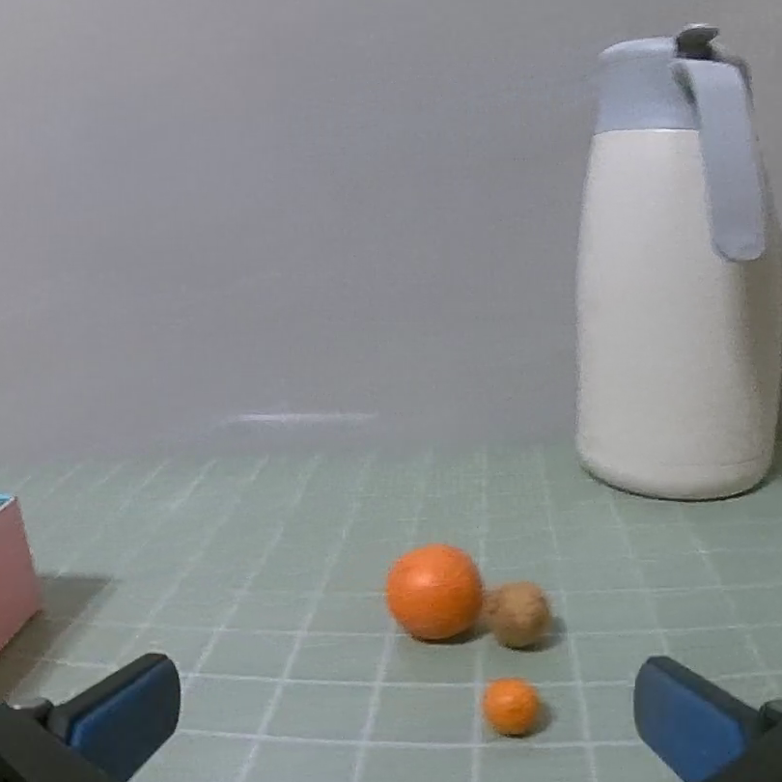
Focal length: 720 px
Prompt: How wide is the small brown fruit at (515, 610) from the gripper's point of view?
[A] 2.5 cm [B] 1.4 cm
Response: [A] 2.5 cm

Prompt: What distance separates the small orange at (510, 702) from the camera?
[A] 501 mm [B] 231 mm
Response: [B] 231 mm

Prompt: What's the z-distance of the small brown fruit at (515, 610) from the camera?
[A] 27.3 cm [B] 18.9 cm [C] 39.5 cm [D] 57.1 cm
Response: [A] 27.3 cm

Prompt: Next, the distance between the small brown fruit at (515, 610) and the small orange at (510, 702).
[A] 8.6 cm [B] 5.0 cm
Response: [B] 5.0 cm

